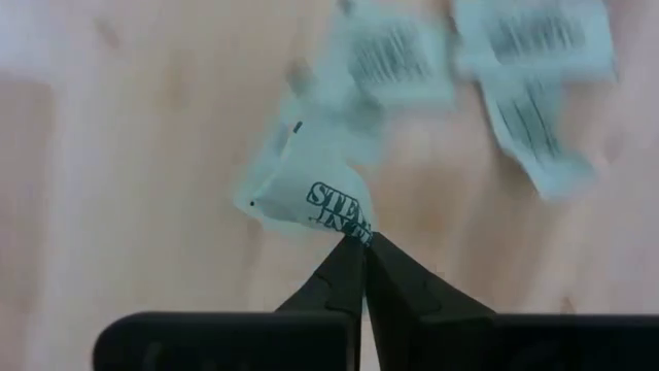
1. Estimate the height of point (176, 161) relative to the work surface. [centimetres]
About 0 cm.
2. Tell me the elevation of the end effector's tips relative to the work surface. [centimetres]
About 4 cm.
